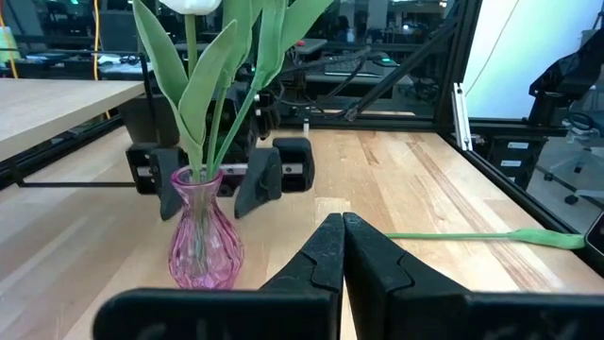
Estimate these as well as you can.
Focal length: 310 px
**Check which of the pink vase @ (203, 231) and the spot at pixel (152, 215) is farther from the camera. Answer in JSON.**
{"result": "spot at pixel (152, 215)"}

**What's the camera depth reading for the spot at pixel (343, 239), in mm? Roughly is fine. Answer in JSON.**
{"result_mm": 82}

**what depth is the spot at pixel (363, 199) at
Use mm. Roughly is fine. Answer in JSON.**
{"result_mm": 422}

**Checking: how far is the spot at pixel (301, 164) from my camera right now, in mm? Roughly is fine. Answer in JSON.**
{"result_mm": 313}

**Which sits closer to the camera, the spot at pixel (50, 317) or the spot at pixel (295, 244), in this frame? Answer in JSON.**
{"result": "spot at pixel (50, 317)"}

**How far is the spot at pixel (566, 25) from me, looking through this camera, in mm? Roughly is fine. Answer in JSON.**
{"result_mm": 660}

